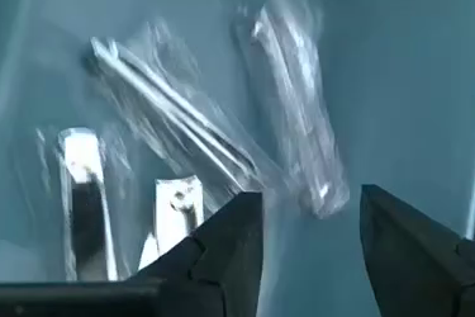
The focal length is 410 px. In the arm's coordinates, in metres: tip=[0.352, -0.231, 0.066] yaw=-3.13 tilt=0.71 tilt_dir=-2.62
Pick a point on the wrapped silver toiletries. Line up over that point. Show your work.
Wrapped silver toiletries: pixel (289, 97)
Spot straight below the gripper: (210, 175)
Offset right in the image ≈ 0.032 m
Offset up in the image ≈ 0.030 m
Image right, in the arm's axes = (cos(yaw), sin(yaw)) = (cos(-3.13), sin(-3.13)) = (-1.000, -0.012)
Image up, in the arm's axes = (-sin(yaw), cos(yaw)) = (0.012, -1.000)
Move = offset right × image right + offset up × image up = 0.032 × (-1.000, -0.012) + 0.030 × (0.012, -1.000) = (-0.032, -0.030) m
New position = tip + move = (0.352, -0.231) + (-0.032, -0.030) = (0.320, -0.261) m
Length of the move = √((-0.032)² + (-0.030)²) = 0.044 m
Lined up to begin with (within 0.02 m)? 0.044 ≥ 0.02, so no
